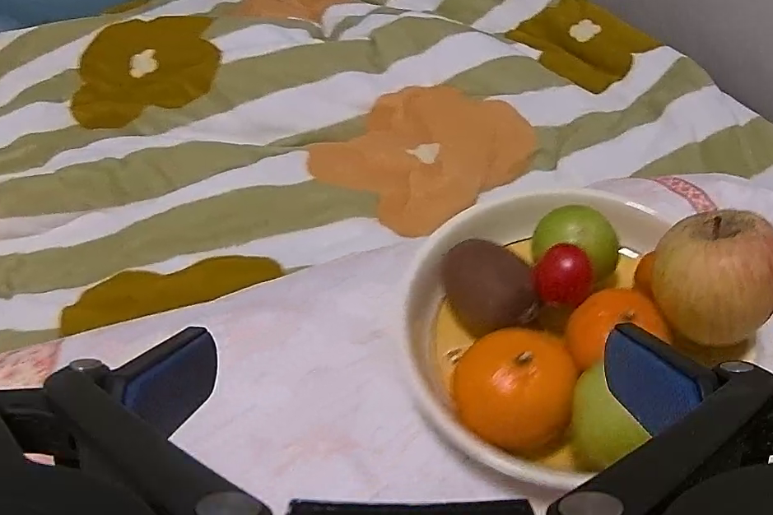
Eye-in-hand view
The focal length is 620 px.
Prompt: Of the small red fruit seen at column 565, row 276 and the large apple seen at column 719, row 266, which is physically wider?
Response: large apple

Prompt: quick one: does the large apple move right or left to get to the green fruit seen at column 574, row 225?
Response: left

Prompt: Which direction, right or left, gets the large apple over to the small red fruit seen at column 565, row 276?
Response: left

